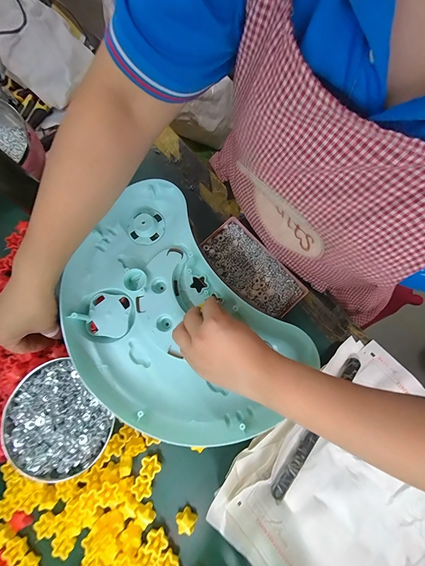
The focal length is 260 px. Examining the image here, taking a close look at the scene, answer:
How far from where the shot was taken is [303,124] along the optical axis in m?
0.175

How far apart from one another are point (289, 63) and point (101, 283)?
306 millimetres

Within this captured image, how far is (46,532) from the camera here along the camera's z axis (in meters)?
0.322

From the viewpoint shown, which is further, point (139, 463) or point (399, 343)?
point (399, 343)

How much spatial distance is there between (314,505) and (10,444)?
15.00 inches

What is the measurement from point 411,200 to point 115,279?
32.7 cm

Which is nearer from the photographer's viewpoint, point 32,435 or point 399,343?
point 32,435

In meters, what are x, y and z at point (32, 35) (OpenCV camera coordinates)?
(-0.325, -0.446, 0.471)

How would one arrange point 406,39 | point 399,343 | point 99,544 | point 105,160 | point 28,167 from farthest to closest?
point 399,343 → point 28,167 → point 99,544 → point 105,160 → point 406,39

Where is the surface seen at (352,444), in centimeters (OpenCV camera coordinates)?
(11.4, 13.1, 20.7)

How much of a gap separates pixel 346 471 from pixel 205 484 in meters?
0.186

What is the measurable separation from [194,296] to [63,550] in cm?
35.2

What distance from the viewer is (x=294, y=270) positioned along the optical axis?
35.6 cm

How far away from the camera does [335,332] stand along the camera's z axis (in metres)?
0.368

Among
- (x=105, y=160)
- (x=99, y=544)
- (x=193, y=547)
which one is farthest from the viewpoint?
(x=193, y=547)

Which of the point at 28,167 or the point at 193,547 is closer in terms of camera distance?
the point at 193,547

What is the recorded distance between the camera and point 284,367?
0.245 meters

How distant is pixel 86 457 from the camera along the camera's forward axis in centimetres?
31.0

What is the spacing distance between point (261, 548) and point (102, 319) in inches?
13.49

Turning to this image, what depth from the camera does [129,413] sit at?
0.962ft

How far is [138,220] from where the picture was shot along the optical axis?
35.7 cm

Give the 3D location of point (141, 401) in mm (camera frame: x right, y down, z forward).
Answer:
(-84, 140, 302)

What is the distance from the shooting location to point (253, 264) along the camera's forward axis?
38.6 cm
